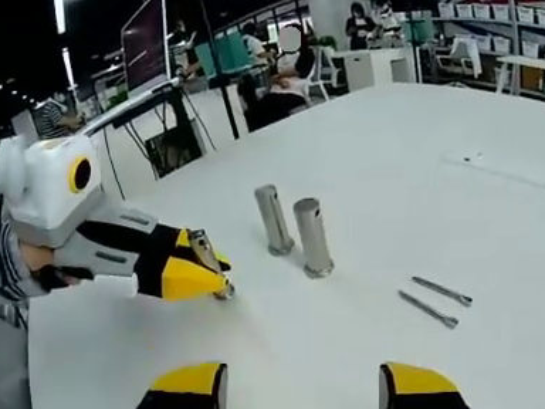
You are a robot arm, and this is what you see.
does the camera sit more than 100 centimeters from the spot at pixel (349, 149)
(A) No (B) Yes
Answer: A
